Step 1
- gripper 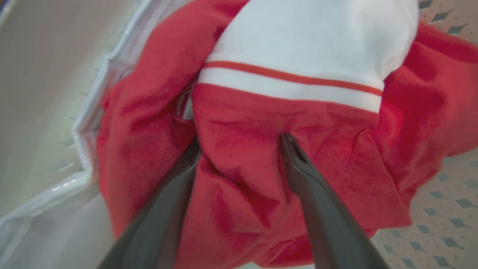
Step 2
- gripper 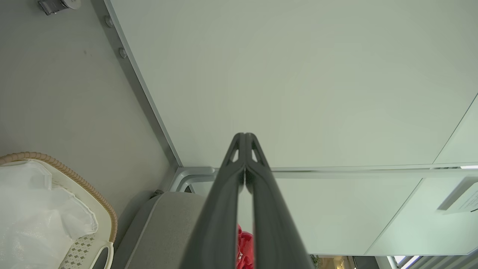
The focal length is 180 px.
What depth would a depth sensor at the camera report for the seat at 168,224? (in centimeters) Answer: It's about 63.9 cm away.
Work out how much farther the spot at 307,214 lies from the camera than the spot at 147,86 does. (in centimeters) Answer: About 34.4 cm further away.
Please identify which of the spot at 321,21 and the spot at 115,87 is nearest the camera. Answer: Closer: the spot at 321,21
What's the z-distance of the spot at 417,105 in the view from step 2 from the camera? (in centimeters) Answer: It's roughly 60.3 cm from the lens.
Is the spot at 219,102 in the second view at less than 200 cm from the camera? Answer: yes
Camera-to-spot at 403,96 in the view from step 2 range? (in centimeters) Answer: That's 59.5 cm.
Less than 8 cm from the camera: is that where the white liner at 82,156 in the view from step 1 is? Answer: no
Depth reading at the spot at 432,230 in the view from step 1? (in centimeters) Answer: I'd say 10.1 cm.
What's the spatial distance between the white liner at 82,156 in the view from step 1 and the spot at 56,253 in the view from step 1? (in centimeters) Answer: That's roughly 6.3 cm.
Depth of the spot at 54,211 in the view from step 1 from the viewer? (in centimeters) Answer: Somewhere near 10.6 cm.
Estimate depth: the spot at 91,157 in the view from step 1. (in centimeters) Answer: Close to 11.2 cm.
